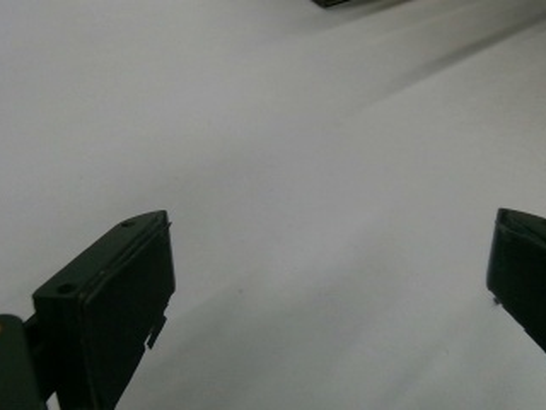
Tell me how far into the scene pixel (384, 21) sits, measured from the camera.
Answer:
Roughly 243 mm.
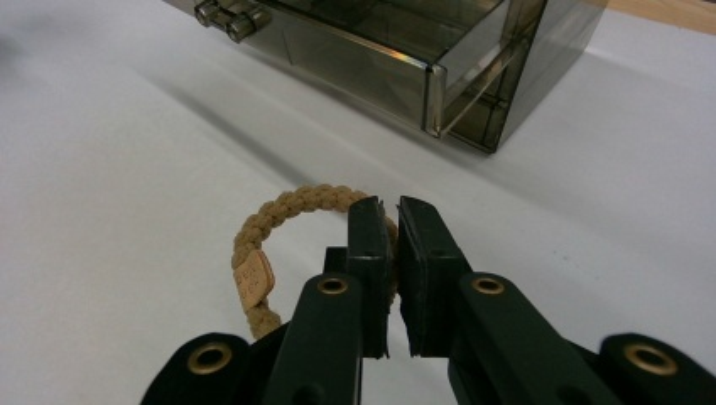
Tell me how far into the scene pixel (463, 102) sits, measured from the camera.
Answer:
Roughly 138 mm.
